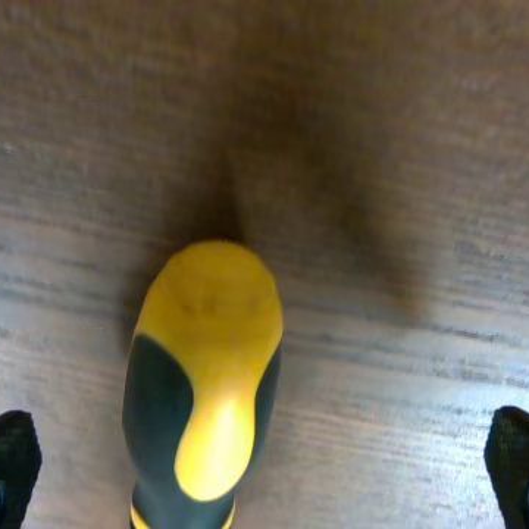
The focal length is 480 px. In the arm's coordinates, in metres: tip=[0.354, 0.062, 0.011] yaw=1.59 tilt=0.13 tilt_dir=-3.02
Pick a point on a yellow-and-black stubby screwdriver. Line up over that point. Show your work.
Yellow-and-black stubby screwdriver: at (203, 362)
Spot straight below the gripper: (261, 434)
Error right in the image ≈ -0.010 m
Error up in the image ≈ 0.021 m
Image right, in the arm's axes = (cos(yaw), sin(yaw)) = (cos(1.59), sin(1.59)) = (-0.019, 1.000)
Image up, in the arm's axes = (-sin(yaw), cos(yaw)) = (-1.000, -0.019)
Move = error right · image right + error up · image up = -0.010 · (-0.019, 1.000) + 0.021 · (-1.000, -0.019) = (-0.021, -0.010) m
Target = tip + move = (0.354, 0.062) + (-0.021, -0.010) = (0.333, 0.052) m
Distance to move = √((-0.021)² + (-0.010)²) = 0.023 m
Lined up to begin with (within 0.02 m)? 0.023 ≥ 0.02, so no
